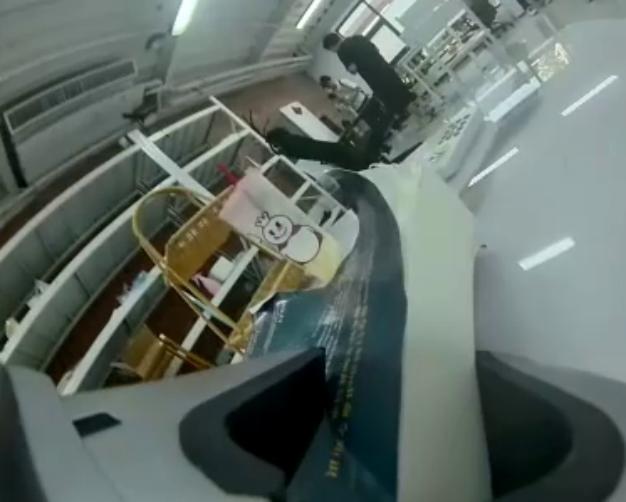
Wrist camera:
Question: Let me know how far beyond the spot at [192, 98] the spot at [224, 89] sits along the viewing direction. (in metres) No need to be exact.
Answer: It's 0.5 meters farther away.

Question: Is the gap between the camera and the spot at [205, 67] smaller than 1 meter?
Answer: no

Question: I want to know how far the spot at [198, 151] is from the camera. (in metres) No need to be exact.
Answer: It's roughly 2.8 meters from the lens.

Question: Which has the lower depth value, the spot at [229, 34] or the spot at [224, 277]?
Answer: Closer: the spot at [224, 277]

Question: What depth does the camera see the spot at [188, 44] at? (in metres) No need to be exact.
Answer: Maybe 2.5 meters.

